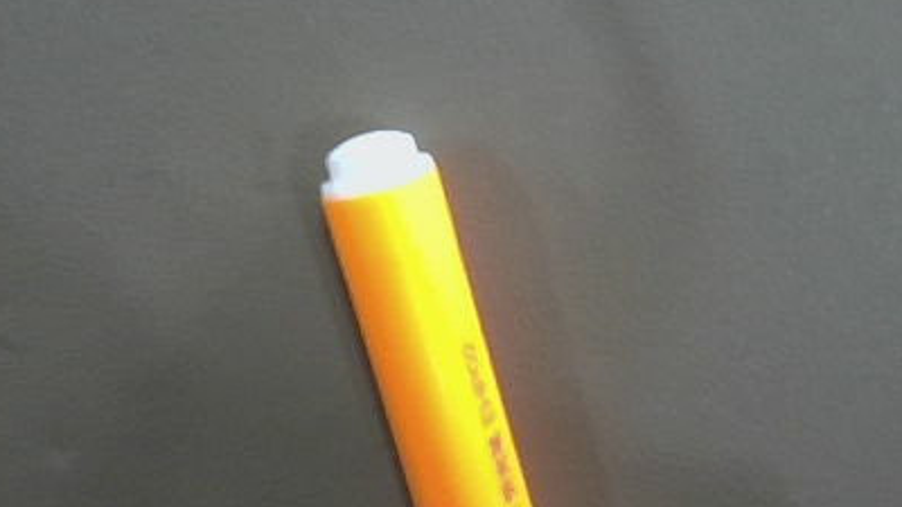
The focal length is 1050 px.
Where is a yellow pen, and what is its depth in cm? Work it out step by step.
Position in the image: (384, 203)
Edges: (388, 416), (496, 384)
Size in the image = sqrt((496 - 388)^2 + (416 - 384)^2) = 113 px
Real size: about 1.5 cm
Depth = focal length * real size / size in the image = 1050 * 1.5 / 113 = 13.9 cm
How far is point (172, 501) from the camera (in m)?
0.151
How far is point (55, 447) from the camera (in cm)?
15.0
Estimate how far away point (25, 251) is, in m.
0.148
